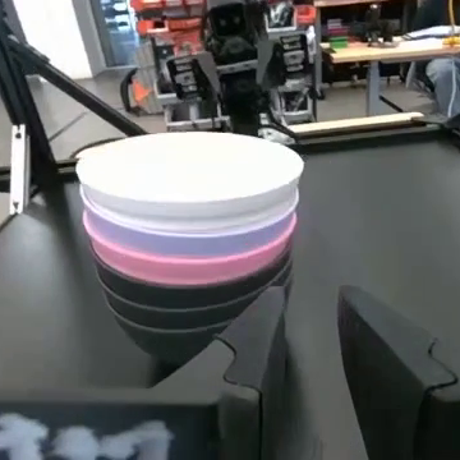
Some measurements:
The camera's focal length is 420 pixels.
(1) How far do I need to slide sideways to line up with the pink bowl at (150, 267) in millimeters? Use signs: + is right.
Solution: -81
(2) Quick one: depth of the pink bowl at (150, 267) in millimeters?
Solution: 243
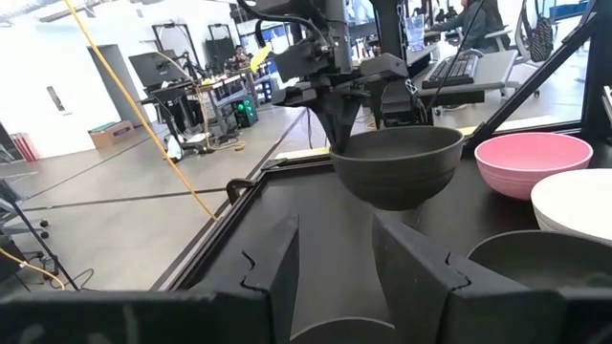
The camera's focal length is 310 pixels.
(3) How far do I need to slide sideways to line up with the white bowl at (572, 194) in millimeters? Positive means right.
Solution: +330
(4) Quick one: depth of the white bowl at (572, 194) in millimeters?
Solution: 396
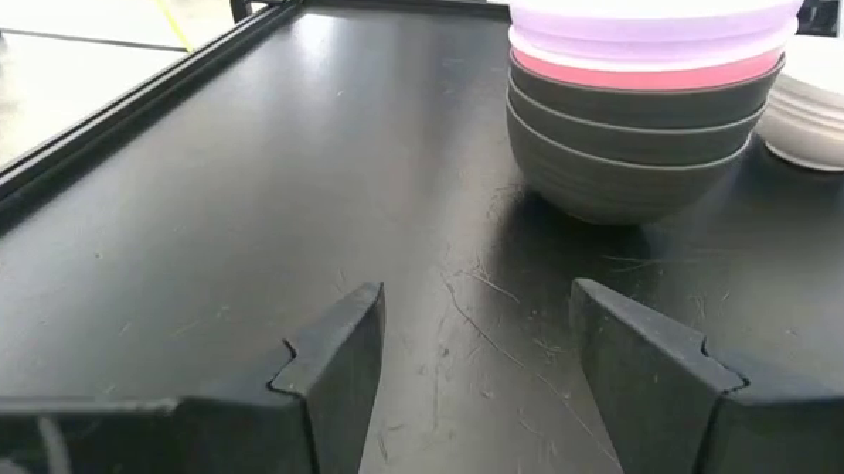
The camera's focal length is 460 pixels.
(5) How far do I need to slide sideways to line up with the white bowl at (820, 147) in millimeters? Use signs: + is right.
Solution: +265
(6) Quick one: depth of the pink bowl at (738, 71) in millimeters?
Solution: 219
